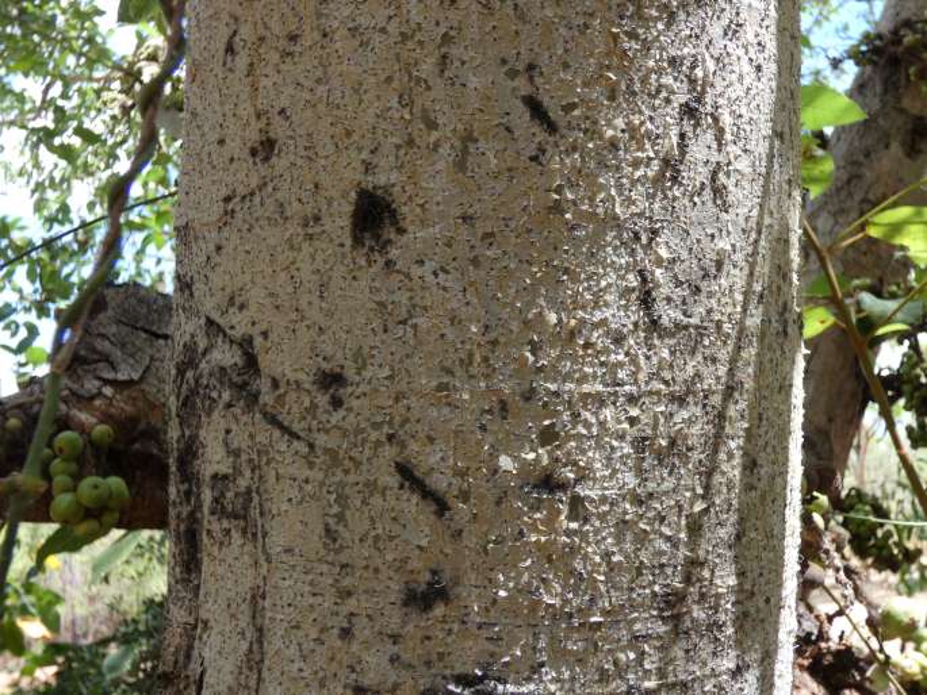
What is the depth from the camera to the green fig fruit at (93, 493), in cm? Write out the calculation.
Edge pixels: (75, 492), (110, 492)
True size across the view: about 3.7 cm
Size in pixels = 110 - 75 = 35 px
Focal length: about 960 px
Distance = focal length * true size / size in pixels = 960 * 3.7 / 35 = 101.5 cm
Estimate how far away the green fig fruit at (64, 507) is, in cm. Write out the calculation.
Edge pixels: (48, 511), (84, 511)
True size across the view: about 3.8 cm
Size in pixels = 84 - 48 = 36 px
Distance = focal length * true size / size in pixels = 960 * 3.8 / 36 = 101.3 cm
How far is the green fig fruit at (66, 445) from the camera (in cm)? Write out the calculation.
Edge pixels: (52, 445), (84, 445)
True size across the view: about 3.6 cm
Size in pixels = 84 - 52 = 32 px
Distance = focal length * true size / size in pixels = 960 * 3.6 / 32 = 108.0 cm
